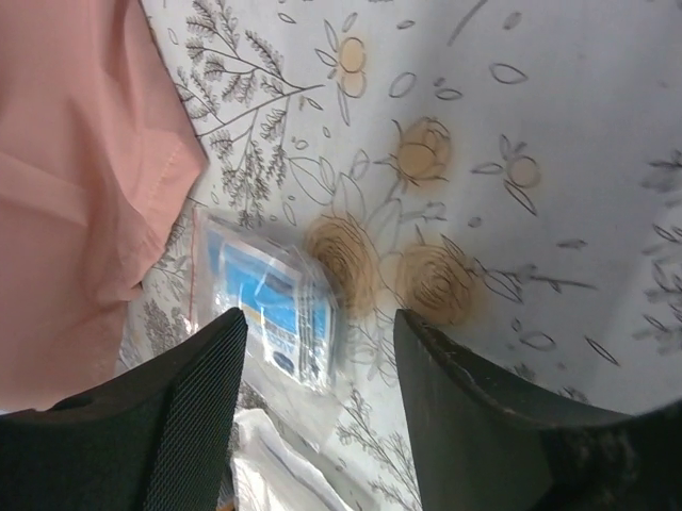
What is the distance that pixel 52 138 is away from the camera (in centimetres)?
26.6

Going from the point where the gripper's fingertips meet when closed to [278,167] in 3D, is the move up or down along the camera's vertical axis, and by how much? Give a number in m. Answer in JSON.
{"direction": "up", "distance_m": 0.054}

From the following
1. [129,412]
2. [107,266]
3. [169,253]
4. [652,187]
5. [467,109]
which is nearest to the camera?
[129,412]

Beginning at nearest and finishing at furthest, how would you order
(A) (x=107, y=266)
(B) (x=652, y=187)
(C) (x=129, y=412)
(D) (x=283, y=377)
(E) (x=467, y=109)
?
1. (C) (x=129, y=412)
2. (B) (x=652, y=187)
3. (E) (x=467, y=109)
4. (D) (x=283, y=377)
5. (A) (x=107, y=266)

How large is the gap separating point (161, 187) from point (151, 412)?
178mm

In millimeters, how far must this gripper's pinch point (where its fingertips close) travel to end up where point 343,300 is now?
24

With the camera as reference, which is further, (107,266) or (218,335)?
(107,266)

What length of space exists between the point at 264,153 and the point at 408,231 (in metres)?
0.073

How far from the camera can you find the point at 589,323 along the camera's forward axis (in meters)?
0.111

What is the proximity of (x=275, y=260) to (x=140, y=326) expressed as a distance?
22.9 centimetres

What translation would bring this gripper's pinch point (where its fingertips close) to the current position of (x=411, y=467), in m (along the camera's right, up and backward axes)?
(0.033, -0.058, -0.019)

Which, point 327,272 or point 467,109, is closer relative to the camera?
point 467,109

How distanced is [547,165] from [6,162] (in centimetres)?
28.4

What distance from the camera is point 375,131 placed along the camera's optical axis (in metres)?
0.142

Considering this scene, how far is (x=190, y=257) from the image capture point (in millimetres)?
255

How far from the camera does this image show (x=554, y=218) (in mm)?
110

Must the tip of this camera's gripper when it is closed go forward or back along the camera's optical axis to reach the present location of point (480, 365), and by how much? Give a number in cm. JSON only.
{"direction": "back", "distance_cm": 5.3}

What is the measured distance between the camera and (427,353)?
0.343 feet

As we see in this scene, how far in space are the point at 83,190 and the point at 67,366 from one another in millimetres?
131

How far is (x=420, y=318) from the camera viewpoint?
0.133 metres

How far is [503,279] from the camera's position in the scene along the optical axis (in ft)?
0.407

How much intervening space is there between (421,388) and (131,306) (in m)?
0.302

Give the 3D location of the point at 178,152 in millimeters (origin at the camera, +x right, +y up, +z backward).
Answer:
(-77, 48, -214)

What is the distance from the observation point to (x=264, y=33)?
6.51 inches

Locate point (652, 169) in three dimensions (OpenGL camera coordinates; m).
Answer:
(0.063, 0.017, -0.094)

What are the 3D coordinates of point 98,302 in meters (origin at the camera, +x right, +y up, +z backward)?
(-0.181, -0.035, -0.334)

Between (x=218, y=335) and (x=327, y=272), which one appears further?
(x=327, y=272)
